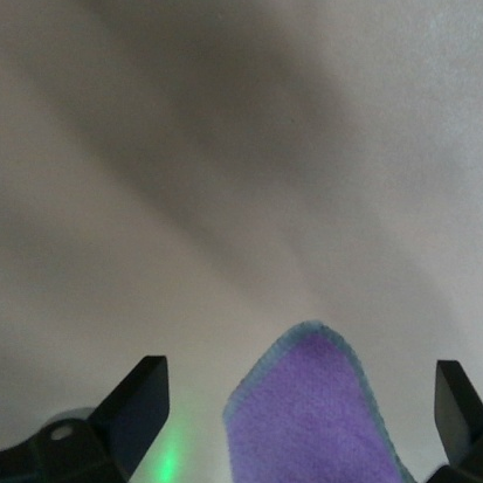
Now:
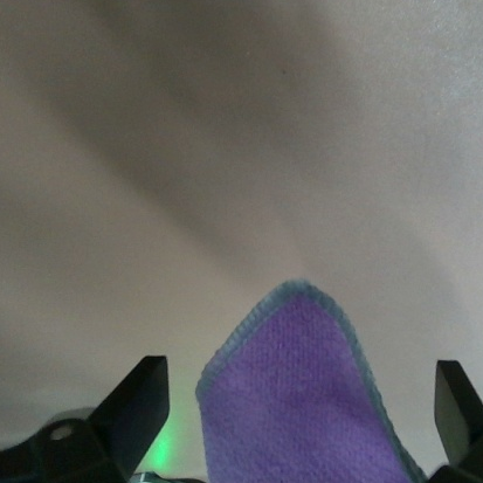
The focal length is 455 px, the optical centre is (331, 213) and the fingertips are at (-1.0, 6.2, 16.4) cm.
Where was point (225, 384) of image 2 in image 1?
[249, 409]
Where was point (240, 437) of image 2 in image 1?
[262, 457]
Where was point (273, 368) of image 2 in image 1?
[290, 396]
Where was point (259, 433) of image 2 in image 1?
[278, 452]
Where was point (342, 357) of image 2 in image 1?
[350, 386]
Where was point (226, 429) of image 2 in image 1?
[250, 449]
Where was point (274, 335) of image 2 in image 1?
[291, 367]
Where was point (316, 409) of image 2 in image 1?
[328, 432]
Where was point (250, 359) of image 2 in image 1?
[271, 388]
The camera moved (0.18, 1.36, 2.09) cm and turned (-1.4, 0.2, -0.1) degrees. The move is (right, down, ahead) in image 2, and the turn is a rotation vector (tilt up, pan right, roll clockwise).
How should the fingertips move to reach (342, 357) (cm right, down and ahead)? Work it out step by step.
Match in image 1: (350, 386)
Lens distortion: small
With the camera's turn undone = (350, 386) rotated by (1.4, -0.2, 0.1) degrees = (348, 373)
Disparity in y = 373 - 357 = 16 px
Pixels from centre = 373 - 213 = 160 px
Depth = (focal length * move down - pixels from centre * move ahead) / disparity = (455 * 1.36 - 160 * 2.09) / 16 = (618.8 - 334.4) / 16 = 284.4 / 16 = 17.8 cm
Right of the camera = (x - centre x) * depth / focal length = (342 - 331) * 17.8 / 455 = 0.4 cm
Down from the camera = (y - centre y) * depth / focal length = (357 - 213) * 17.8 / 455 = 5.6 cm
Offset = (right, down, depth) - fingertips = (0.4, 5.6, 17.8) - (-1.0, 6.2, 16.4) = (1.4, -0.6, 1.4) cm
Would closing now pinch that exact spot? maybe
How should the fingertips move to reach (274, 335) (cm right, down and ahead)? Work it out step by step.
Match in image 1: (291, 367)
Lens distortion: small
With the camera's turn undone = (291, 367) rotated by (1.4, -0.2, 0.1) degrees = (289, 355)
Disparity in y = 355 - 335 = 20 px
Pixels from centre = 355 - 213 = 142 px
Depth = (focal length * move down - pixels from centre * move ahead) / disparity = (455 * 1.36 - 142 * 2.09) / 20 = (618.8 - 296.78) / 20 = 322.02 / 20 = 16.1 cm
Right of the camera = (x - centre x) * depth / focal length = (274 - 331) * 16.1 / 455 = -2.0 cm
Down from the camera = (y - centre y) * depth / focal length = (335 - 213) * 16.1 / 455 = 4.3 cm
Offset = (right, down, depth) - fingertips = (-2.0, 4.3, 16.1) - (-1.0, 6.2, 16.4) = (-1.0, -1.9, -0.3) cm
Would closing now pinch that exact spot? no
